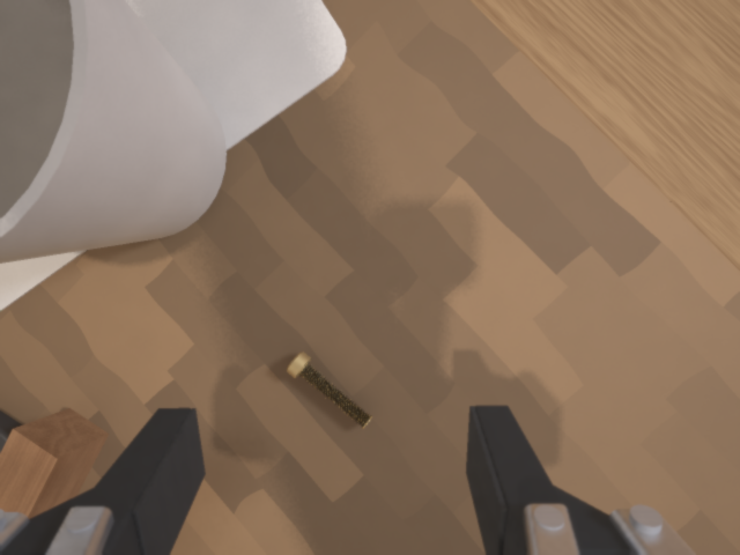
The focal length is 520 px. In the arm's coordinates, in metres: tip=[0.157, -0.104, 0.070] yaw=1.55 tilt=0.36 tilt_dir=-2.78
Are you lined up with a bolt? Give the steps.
Bolt: at (326, 387)
Going straight down, the gripper lands at: (375, 376)
Offset right in the picture ≈ -0.017 m
Offset up in the picture ≈ -0.002 m
Picture right, in the arm's axes = (cos(yaw), sin(yaw)) = (cos(1.55), sin(1.55)) = (0.021, 1.000)
Picture up, in the arm's axes = (-sin(yaw), cos(yaw)) = (-1.000, 0.021)
Move = offset right * picture right + offset up * picture up = -0.017 * (0.021, 1.000) + (-0.002) * (-1.000, 0.021) = (0.002, -0.017) m
Goal = tip + move = (0.157, -0.104) + (0.002, -0.017) = (0.159, -0.121) m
Length of the move = sqrt(0.002^2 + (-0.017)^2) = 0.017 m
Lined up (within 0.02 m)? 0.017 < 0.02, so yes
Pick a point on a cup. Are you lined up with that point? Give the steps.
Cup: at (109, 137)
Going straight down, the gripper lands at: (375, 376)
Offset right in the picture ≈ -0.046 m
Offset up in the picture ≈ 0.069 m
Picture right, in the arm's axes = (cos(yaw), sin(yaw)) = (cos(1.55), sin(1.55)) = (0.021, 1.000)
Picture up, in the arm's axes = (-sin(yaw), cos(yaw)) = (-1.000, 0.021)
Move = offset right * picture right + offset up * picture up = -0.046 * (0.021, 1.000) + 0.069 * (-1.000, 0.021) = (-0.070, -0.045) m
Goal = tip + move = (0.157, -0.104) + (-0.070, -0.045) = (0.087, -0.149) m
Length of the move = sqrt((-0.070)^2 + (-0.045)^2) = 0.083 m
Lined up (within 0.02 m)? 0.083 >= 0.02, so no
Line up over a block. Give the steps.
Block: at (47, 461)
Going straight down, the gripper lands at: (375, 376)
Offset right in the picture ≈ -0.110 m
Offset up in the picture ≈ -0.026 m
Picture right, in the arm's axes = (cos(yaw), sin(yaw)) = (cos(1.55), sin(1.55)) = (0.021, 1.000)
Picture up, in the arm's axes = (-sin(yaw), cos(yaw)) = (-1.000, 0.021)
Move = offset right * picture right + offset up * picture up = -0.110 * (0.021, 1.000) + (-0.026) * (-1.000, 0.021) = (0.024, -0.111) m
Goal = tip + move = (0.157, -0.104) + (0.024, -0.111) = (0.181, -0.215) m
Length of the move = sqrt(0.024^2 + (-0.111)^2) = 0.114 m
Lined up already (within 0.02 m)? 0.114 >= 0.02, so no
